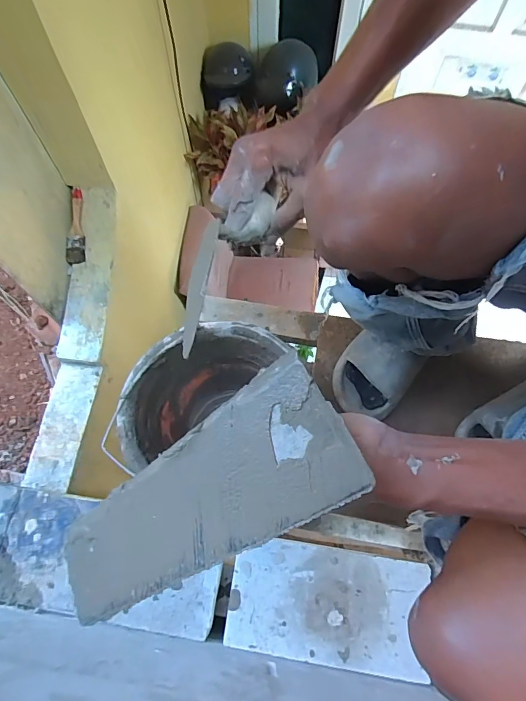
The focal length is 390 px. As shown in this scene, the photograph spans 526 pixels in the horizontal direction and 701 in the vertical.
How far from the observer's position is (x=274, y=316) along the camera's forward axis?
751mm

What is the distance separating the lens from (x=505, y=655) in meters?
0.31

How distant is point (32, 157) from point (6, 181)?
0.12 m

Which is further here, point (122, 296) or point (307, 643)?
point (122, 296)

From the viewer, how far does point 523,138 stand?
249 mm

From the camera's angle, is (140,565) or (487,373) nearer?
(140,565)

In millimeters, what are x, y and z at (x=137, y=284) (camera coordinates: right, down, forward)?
(-587, -309, 1821)

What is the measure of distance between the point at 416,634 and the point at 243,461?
0.22 m

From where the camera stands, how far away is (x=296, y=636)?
2.466 feet

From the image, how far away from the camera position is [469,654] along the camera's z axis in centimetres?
31.7

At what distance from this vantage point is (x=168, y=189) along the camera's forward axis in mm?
1667

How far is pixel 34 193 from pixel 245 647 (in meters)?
1.11

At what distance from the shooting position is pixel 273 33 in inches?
77.34

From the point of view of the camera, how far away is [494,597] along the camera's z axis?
0.34m

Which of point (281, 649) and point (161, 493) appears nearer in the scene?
point (161, 493)

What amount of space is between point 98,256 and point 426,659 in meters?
1.09

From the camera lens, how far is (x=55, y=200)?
1019mm

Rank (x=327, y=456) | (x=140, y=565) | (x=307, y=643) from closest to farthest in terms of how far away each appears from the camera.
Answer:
(x=327, y=456), (x=140, y=565), (x=307, y=643)

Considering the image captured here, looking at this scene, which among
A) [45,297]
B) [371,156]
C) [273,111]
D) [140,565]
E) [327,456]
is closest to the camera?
[371,156]

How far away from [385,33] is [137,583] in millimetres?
537

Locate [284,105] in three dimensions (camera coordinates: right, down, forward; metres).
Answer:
(0.107, -1.204, 1.917)

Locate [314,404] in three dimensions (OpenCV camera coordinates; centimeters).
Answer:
(3.8, 3.9, 28.7)

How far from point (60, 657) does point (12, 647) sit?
79 millimetres
